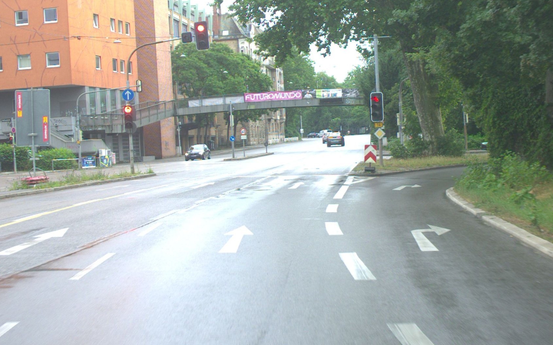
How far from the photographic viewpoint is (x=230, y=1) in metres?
59.5

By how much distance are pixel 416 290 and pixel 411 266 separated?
195 centimetres

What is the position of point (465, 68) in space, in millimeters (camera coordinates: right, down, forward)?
(5300, -2906, 31325)

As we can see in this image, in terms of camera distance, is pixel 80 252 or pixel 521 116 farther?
pixel 521 116

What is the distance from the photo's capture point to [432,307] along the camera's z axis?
34.1 feet

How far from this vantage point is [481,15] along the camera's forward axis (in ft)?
96.5

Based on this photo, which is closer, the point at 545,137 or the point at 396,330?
the point at 396,330

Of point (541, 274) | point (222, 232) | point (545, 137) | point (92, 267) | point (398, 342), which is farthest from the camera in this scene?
point (545, 137)

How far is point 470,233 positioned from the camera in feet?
59.6

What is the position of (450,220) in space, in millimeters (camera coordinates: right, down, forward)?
(3380, 920, 21739)

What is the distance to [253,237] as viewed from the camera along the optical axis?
18278 millimetres

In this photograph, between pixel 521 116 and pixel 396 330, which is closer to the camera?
pixel 396 330

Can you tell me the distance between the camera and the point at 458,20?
31047 mm

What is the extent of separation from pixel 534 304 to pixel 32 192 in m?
27.0

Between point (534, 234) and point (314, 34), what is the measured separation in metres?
41.3

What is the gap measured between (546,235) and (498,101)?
65.4 feet

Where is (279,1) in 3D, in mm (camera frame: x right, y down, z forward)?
(139, -8474, 55666)

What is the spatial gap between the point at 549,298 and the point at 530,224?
27.1 feet

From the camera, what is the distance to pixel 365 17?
66.3 metres

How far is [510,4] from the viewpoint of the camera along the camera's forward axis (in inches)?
909

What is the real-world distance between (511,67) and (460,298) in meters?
20.2

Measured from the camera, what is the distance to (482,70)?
30198mm

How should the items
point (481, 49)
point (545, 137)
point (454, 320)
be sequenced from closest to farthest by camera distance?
1. point (454, 320)
2. point (481, 49)
3. point (545, 137)
